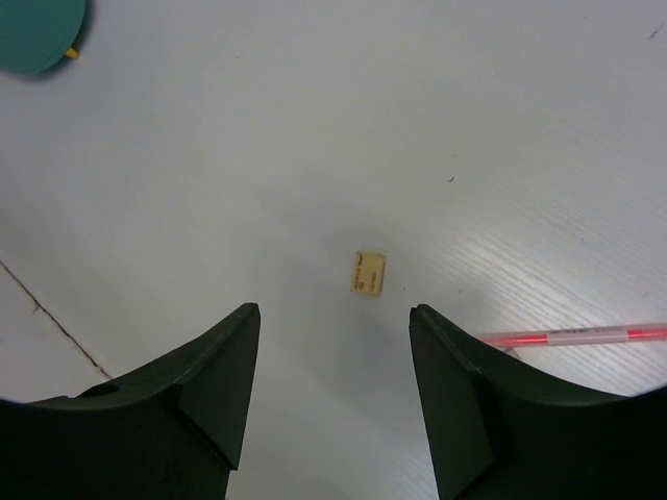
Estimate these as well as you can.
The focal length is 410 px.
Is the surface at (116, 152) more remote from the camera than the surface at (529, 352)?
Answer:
yep
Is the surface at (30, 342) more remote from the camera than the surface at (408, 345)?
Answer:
yep
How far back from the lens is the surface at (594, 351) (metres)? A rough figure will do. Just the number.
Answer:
0.27
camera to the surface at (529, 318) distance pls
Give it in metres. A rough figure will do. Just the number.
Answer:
0.28
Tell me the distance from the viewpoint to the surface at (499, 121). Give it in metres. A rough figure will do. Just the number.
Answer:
0.30
